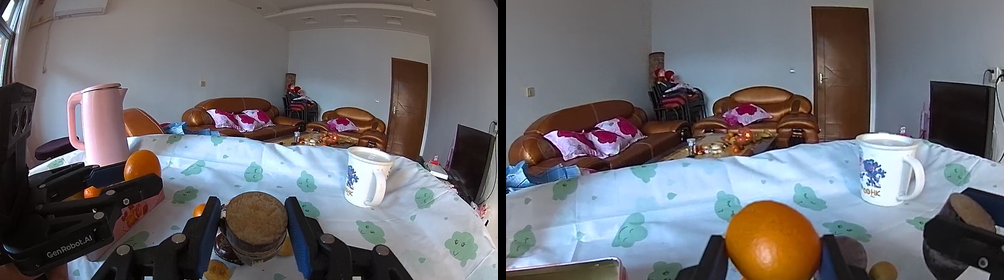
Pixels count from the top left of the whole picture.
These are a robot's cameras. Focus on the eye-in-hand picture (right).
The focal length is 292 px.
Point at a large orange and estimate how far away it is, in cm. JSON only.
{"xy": [773, 253], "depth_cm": 10.1}
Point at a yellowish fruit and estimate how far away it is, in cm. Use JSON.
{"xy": [883, 274], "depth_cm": 24.1}
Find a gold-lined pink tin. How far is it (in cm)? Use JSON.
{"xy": [551, 274], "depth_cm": 19.8}
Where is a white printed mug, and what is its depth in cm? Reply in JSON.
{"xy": [890, 170], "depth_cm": 39.6}
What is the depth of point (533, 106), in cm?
205.0
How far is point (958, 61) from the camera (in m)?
1.753
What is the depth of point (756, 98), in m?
3.872
